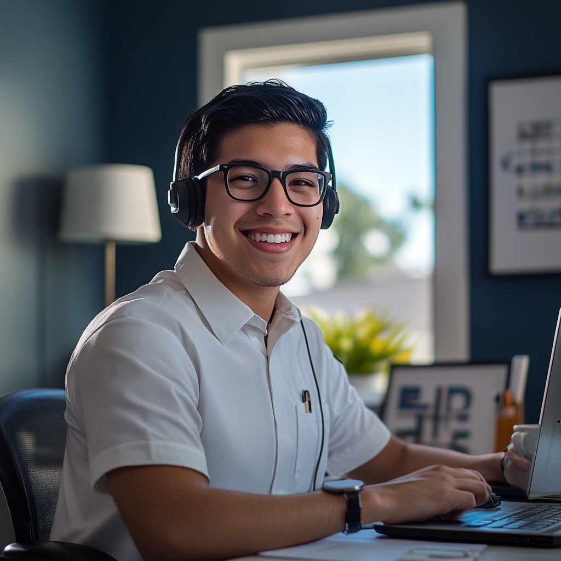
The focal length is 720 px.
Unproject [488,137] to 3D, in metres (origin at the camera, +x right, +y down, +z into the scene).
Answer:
(0.83, -0.57, 2.89)

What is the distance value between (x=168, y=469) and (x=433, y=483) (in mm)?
378

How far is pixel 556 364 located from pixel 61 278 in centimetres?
241

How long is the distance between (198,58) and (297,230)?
2.17 meters

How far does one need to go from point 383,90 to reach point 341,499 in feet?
8.18

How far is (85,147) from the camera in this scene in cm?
327

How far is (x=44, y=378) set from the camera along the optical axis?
2988 mm

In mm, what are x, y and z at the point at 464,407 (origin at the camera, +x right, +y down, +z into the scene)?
(606, 417, 2375)

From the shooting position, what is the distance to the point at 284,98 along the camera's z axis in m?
1.35

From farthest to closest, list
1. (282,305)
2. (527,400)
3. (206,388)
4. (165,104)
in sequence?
(165,104)
(527,400)
(282,305)
(206,388)

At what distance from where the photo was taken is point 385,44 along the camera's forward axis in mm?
3115

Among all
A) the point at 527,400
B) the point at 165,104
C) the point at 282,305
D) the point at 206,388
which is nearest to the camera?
the point at 206,388

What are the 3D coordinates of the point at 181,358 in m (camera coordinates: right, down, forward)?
(-0.15, 0.12, 1.09)

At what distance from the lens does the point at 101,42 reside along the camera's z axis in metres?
3.40

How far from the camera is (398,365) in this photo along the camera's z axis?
255 cm

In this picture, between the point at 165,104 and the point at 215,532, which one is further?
the point at 165,104

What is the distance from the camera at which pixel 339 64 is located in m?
3.23

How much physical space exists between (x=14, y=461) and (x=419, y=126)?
93.8 inches

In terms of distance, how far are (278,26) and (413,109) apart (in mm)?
701

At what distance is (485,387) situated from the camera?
238 cm

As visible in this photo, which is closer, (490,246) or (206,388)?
(206,388)

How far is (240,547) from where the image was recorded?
902 millimetres

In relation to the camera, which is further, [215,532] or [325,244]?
[325,244]
